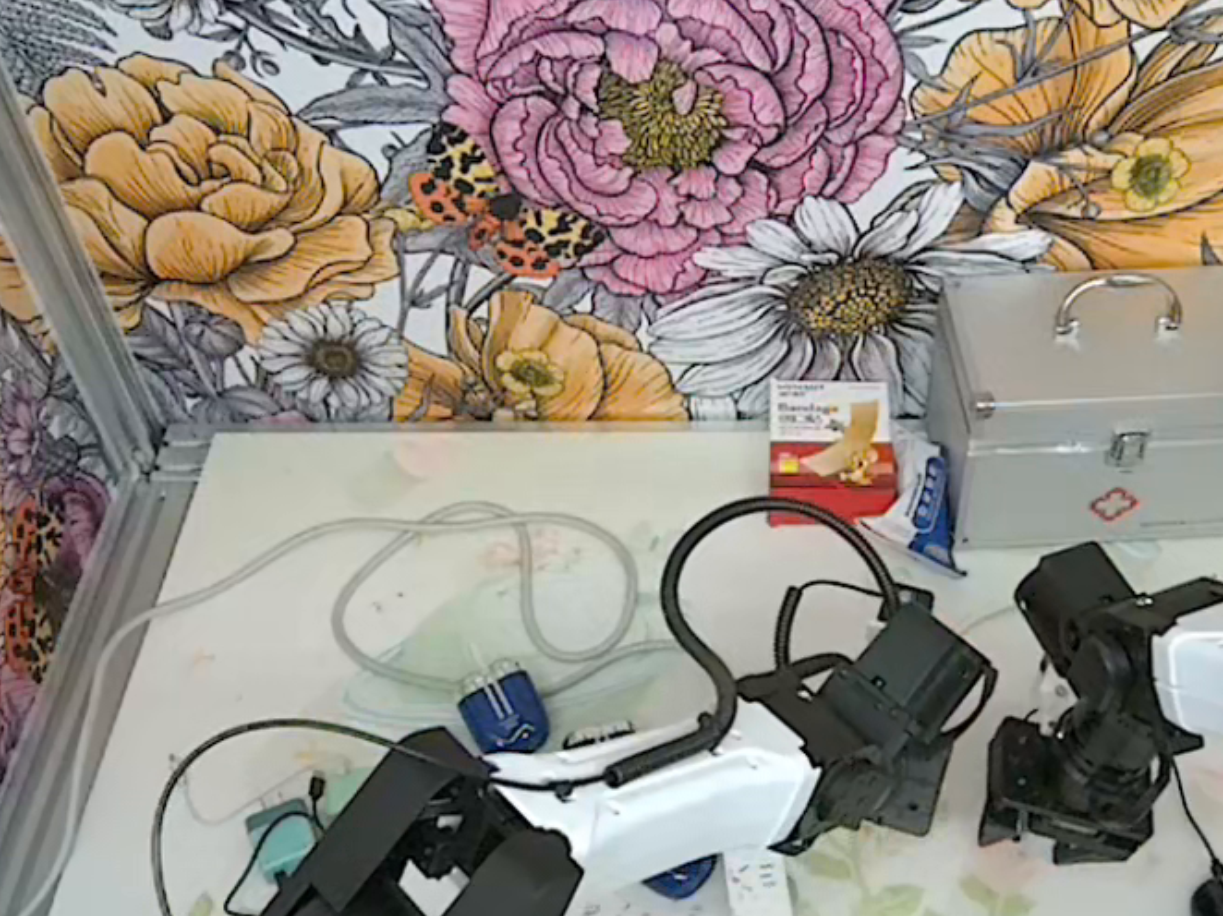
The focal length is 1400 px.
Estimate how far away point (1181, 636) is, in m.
0.711
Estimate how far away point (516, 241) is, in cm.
112.0
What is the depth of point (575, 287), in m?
1.162
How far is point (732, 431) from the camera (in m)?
1.290
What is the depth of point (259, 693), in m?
1.060
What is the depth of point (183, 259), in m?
1.139
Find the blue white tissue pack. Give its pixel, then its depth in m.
(920, 521), 1.121 m
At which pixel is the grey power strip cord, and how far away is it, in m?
(265, 567), 1.143 m
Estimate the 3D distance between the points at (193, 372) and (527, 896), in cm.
87.5
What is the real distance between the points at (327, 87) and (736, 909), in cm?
65.7
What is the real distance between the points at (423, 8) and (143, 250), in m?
0.341
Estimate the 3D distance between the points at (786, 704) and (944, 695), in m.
0.111
